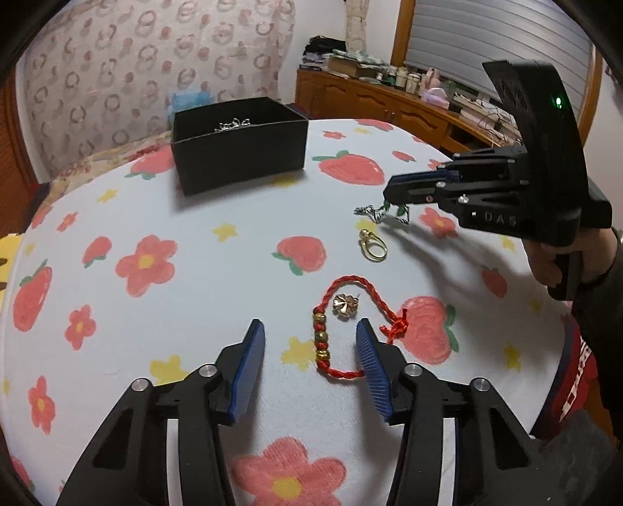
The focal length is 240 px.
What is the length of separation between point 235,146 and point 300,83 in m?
2.220

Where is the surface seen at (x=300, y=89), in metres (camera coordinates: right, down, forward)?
(-0.097, -1.619, 1.778)

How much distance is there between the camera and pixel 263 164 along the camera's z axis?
0.696 ft

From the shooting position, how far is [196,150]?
16.7 centimetres

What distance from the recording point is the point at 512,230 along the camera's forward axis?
10.1 cm

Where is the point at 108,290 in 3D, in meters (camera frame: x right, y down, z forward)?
(-0.147, 0.019, 0.127)

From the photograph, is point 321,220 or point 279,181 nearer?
point 321,220

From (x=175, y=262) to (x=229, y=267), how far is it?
0.042 meters

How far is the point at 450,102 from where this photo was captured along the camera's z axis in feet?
3.548

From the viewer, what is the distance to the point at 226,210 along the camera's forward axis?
188mm

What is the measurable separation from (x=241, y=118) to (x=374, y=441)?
350mm

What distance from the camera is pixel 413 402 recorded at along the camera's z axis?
0.061 meters

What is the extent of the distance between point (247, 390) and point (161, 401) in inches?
1.33

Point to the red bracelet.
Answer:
[352, 323]

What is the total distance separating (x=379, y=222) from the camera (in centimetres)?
19.8

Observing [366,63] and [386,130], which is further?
[366,63]

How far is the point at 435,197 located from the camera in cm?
14.4

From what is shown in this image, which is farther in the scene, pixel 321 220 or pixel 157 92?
pixel 157 92
